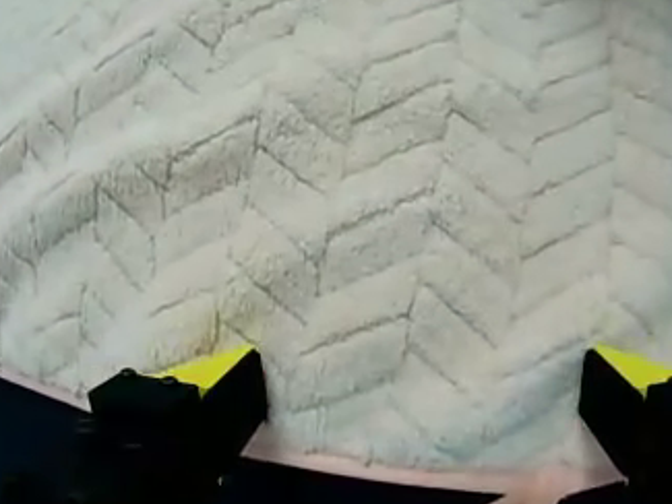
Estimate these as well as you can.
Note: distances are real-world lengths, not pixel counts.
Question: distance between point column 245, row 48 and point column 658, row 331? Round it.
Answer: About 0.15 metres

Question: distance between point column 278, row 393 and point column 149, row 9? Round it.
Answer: About 0.14 metres

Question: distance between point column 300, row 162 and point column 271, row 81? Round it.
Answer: About 0.03 metres

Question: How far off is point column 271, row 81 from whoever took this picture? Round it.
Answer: About 0.12 metres

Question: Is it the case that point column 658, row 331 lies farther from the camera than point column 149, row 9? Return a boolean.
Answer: False

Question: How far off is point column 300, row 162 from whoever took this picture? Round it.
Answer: About 0.12 metres

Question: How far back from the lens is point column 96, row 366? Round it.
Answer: About 0.12 metres

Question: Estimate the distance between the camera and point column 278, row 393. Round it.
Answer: About 0.11 metres

